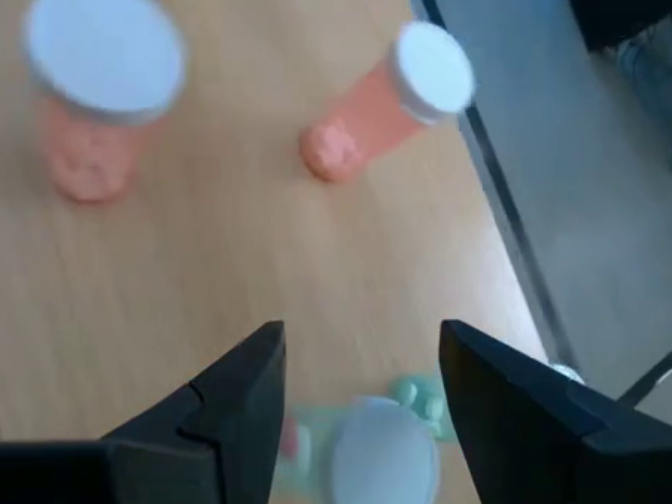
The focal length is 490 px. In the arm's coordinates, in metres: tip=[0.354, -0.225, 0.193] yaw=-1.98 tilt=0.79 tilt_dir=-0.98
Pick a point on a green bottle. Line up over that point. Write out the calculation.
Green bottle: at (370, 454)
Spot straight below the gripper: (274, 357)
Error right in the picture ≈ -0.005 m, after correcting for the viewing angle (in raw pixels, the point is right of the landing spot)
Error up in the picture ≈ -0.024 m
Picture right, in the arm's axes = (cos(yaw), sin(yaw)) = (cos(-1.98), sin(-1.98)) = (-0.398, -0.917)
Picture up, in the arm's axes = (-sin(yaw), cos(yaw)) = (0.917, -0.398)
Move = error right × picture right + error up × picture up = -0.005 × (-0.398, -0.917) + (-0.024) × (0.917, -0.398) = (-0.020, 0.014) m
Target = tip + move = (0.354, -0.225) + (-0.020, 0.014) = (0.334, -0.211) m
Distance to move = √((-0.020)² + 0.014²) = 0.024 m
Lined up already (within 0.02 m)? 0.024 ≥ 0.02, so no
